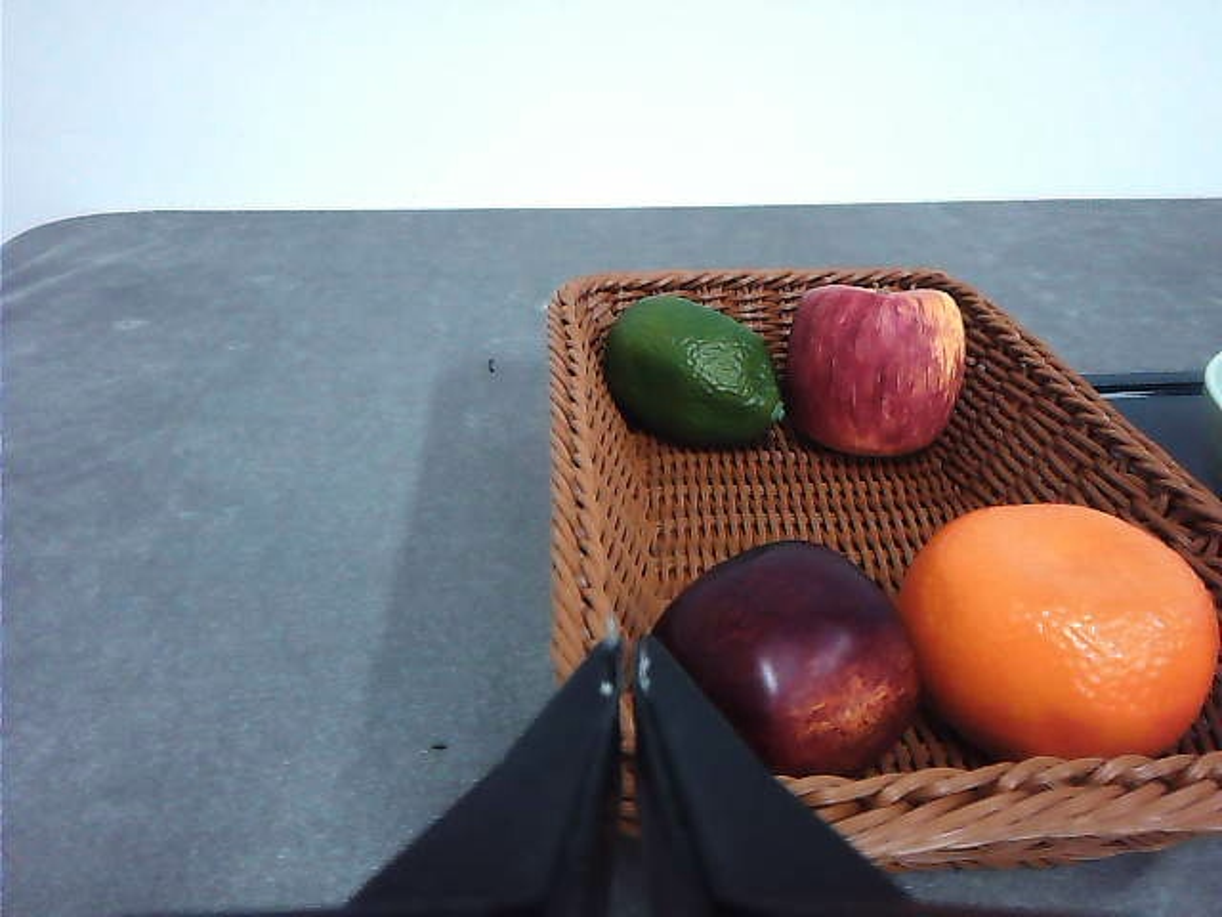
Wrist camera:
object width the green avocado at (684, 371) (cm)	8
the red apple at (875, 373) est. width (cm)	7
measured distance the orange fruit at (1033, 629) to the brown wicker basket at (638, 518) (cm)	15
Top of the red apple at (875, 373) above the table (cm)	8
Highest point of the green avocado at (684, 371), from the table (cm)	7
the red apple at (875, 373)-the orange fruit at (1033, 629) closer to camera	orange fruit
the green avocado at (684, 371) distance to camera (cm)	35
